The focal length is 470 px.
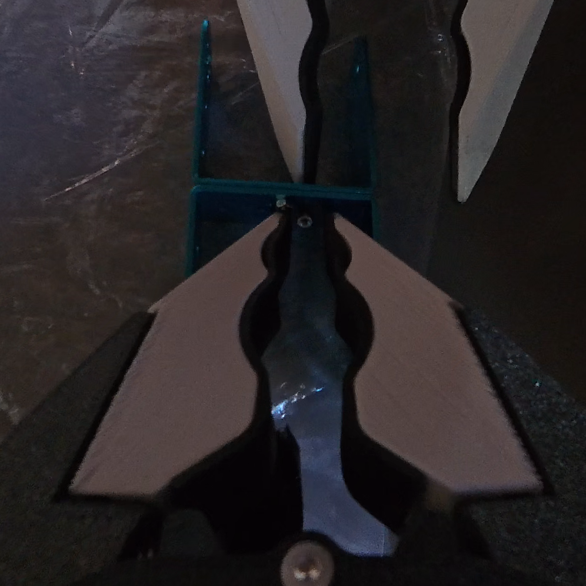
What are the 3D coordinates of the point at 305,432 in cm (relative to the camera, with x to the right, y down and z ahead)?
(0.5, 4.3, 15.1)

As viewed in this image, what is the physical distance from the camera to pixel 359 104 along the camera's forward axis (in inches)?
6.23

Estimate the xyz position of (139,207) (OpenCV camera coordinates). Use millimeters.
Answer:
(-51, -29, 160)

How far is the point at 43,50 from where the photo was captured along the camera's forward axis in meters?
0.17

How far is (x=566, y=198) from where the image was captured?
0.18 m

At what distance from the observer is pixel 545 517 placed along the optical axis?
0.06 metres

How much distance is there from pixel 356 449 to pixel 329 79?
149mm

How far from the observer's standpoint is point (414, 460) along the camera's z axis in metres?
0.07

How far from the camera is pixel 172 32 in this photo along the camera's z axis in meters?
0.17

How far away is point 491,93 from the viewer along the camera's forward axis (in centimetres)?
12.0

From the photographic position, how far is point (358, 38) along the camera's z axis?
0.17m

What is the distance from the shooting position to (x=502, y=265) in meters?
0.17

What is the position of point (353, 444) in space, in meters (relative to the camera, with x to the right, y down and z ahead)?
(0.010, 0.023, 0.074)
